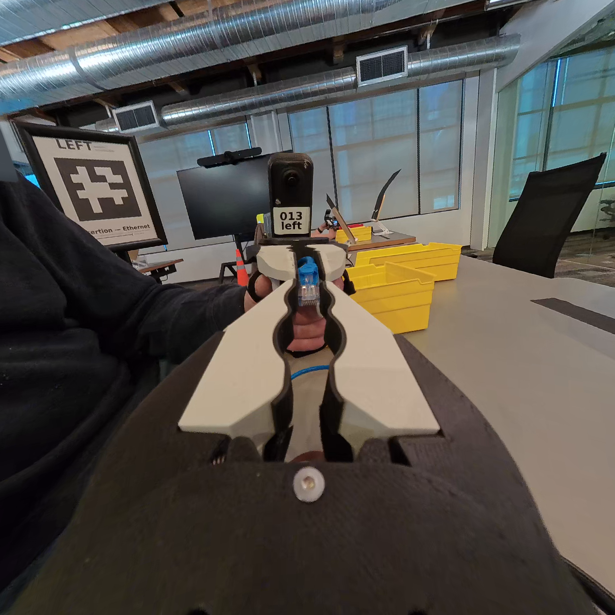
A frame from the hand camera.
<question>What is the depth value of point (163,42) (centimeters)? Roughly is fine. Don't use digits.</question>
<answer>two hundred fifty-eight centimetres</answer>
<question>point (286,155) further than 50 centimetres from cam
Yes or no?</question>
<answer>no</answer>
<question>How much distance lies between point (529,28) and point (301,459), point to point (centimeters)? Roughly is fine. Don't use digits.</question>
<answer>five hundred fifty-one centimetres</answer>
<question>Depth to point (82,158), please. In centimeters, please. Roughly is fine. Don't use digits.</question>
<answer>sixty-seven centimetres</answer>
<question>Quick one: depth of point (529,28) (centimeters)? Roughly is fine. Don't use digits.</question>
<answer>three hundred twenty-five centimetres</answer>
